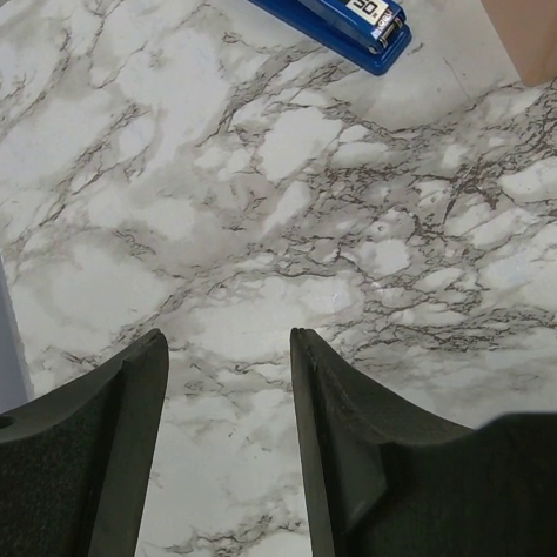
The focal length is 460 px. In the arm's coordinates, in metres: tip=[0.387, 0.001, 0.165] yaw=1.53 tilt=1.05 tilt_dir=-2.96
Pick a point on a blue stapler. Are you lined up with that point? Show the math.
Blue stapler: pixel (362, 27)
Where the gripper would land, going straight down: (323, 340)
Offset right in the image ≈ 0.036 m
Offset up in the image ≈ 0.175 m
Image right, in the arm's axes = (cos(yaw), sin(yaw)) = (cos(1.53), sin(1.53)) = (0.041, 0.999)
Image up, in the arm's axes = (-sin(yaw), cos(yaw)) = (-0.999, 0.041)
Move = offset right × image right + offset up × image up = 0.036 × (0.041, 0.999) + 0.175 × (-0.999, 0.041) = (-0.173, 0.043) m
Target = tip + move = (0.387, 0.001) + (-0.173, 0.043) = (0.214, 0.044) m
Distance to move = √((-0.173)² + 0.043²) = 0.178 m
Lined up (within 0.02 m)? 0.178 ≥ 0.02, so no
